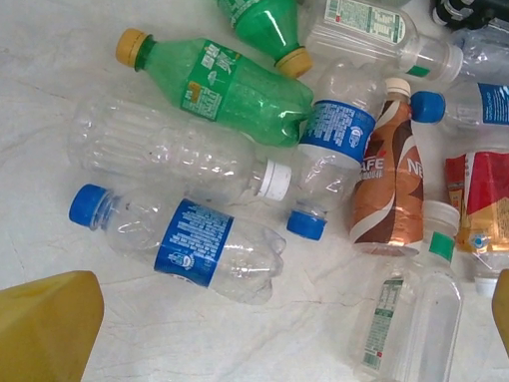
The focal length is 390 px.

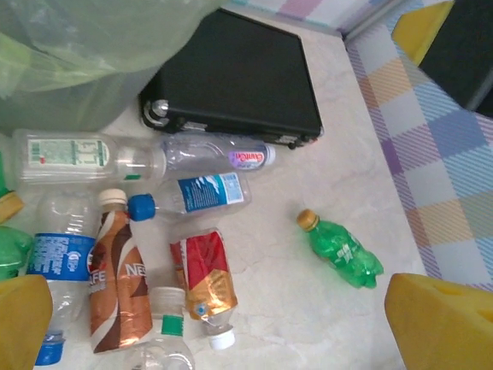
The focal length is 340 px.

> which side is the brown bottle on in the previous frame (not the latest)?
right
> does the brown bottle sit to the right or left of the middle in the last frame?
left
